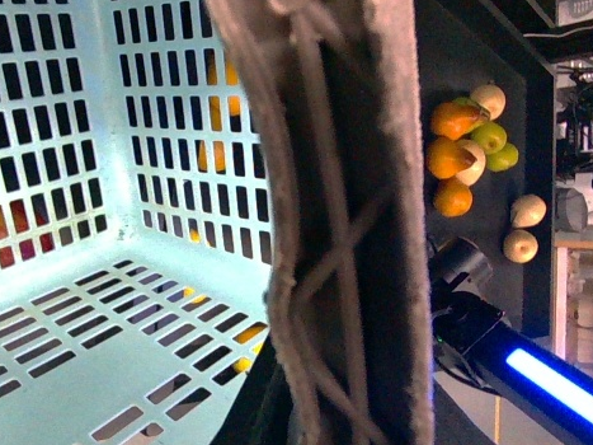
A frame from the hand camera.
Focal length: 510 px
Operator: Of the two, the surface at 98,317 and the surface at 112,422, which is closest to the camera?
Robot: The surface at 112,422
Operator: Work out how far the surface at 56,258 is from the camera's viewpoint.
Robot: 32.6 cm
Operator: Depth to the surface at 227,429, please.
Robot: 7.5 cm
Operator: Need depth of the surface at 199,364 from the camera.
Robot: 26.4 cm
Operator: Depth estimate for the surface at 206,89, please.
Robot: 28.9 cm
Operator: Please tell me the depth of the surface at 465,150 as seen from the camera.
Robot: 92.5 cm
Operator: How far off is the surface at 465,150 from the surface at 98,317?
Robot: 77.8 cm
